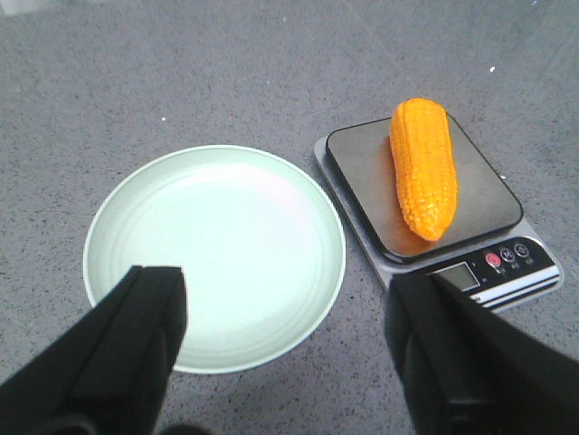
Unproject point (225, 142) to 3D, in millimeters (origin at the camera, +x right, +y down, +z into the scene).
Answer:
(-64, -54, 442)

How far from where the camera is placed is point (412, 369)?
0.296 feet

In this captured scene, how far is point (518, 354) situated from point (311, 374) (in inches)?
10.28

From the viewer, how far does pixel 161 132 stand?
17.44 inches

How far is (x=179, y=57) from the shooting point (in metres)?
0.517

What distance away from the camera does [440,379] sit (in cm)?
7.7

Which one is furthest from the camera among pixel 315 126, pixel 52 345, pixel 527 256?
pixel 315 126

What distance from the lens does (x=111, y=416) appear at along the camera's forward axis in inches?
2.81

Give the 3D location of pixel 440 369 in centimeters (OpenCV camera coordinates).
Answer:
(2.7, 3.1, 8.0)

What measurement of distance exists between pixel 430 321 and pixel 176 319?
55mm

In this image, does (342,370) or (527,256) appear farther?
(527,256)

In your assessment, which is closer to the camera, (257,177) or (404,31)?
(257,177)

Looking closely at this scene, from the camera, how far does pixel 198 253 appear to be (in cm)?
35.9

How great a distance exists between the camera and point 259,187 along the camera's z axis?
39.5 centimetres

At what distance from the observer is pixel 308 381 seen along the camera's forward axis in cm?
31.2

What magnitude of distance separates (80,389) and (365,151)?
34.7 centimetres

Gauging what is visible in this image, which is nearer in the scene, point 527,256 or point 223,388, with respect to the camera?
point 223,388

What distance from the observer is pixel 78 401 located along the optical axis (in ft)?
0.228

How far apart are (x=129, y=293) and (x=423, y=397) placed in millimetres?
63

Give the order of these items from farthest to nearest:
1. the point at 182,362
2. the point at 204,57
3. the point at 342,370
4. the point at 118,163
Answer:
the point at 204,57 → the point at 118,163 → the point at 342,370 → the point at 182,362

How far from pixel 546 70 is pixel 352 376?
46.2 centimetres

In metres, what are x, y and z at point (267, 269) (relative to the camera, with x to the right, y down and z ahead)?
(-0.018, 0.058, 0.354)

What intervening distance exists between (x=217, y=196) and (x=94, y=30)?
298 millimetres
